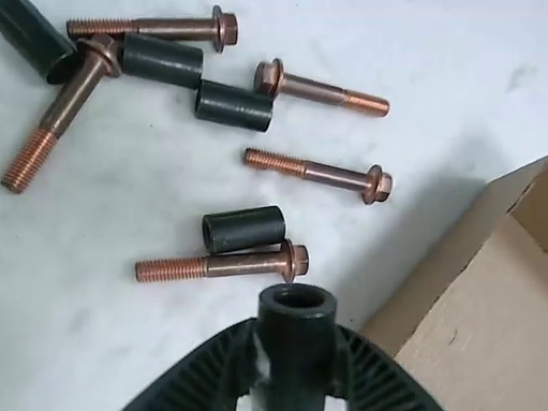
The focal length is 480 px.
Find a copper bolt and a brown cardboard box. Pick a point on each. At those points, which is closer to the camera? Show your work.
Copper bolt: at (270, 81), depth ≈ 22.2 cm
Brown cardboard box: at (514, 322), depth ≈ 26.2 cm
Comparison: 22.2 < 26.2
Answer: copper bolt
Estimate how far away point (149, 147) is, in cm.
21.3
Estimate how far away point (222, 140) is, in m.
0.225
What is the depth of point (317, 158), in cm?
24.1
